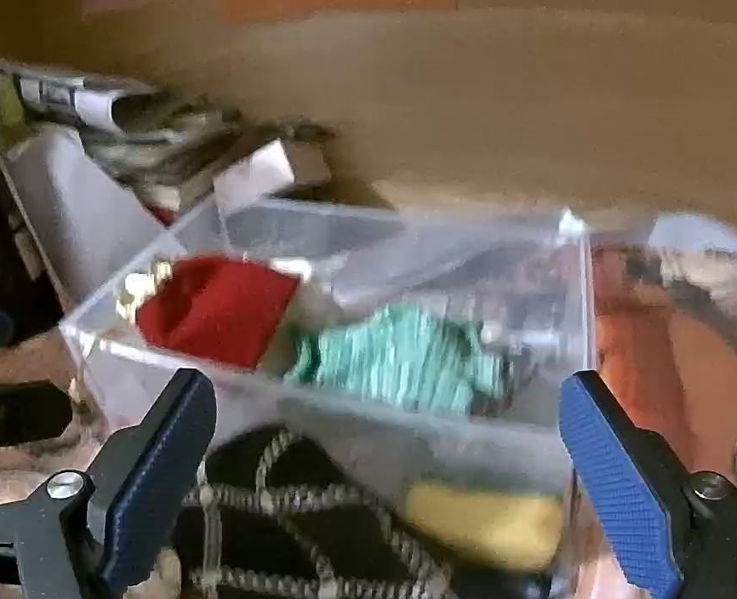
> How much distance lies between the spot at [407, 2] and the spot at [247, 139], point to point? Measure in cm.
approximately 16.3 centimetres
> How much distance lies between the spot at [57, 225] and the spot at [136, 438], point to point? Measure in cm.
approximately 35.7 centimetres
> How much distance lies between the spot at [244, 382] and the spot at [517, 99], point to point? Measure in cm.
approximately 28.7 centimetres
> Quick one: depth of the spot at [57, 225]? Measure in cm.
approximately 36.5 centimetres
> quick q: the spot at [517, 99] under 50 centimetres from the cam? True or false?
true
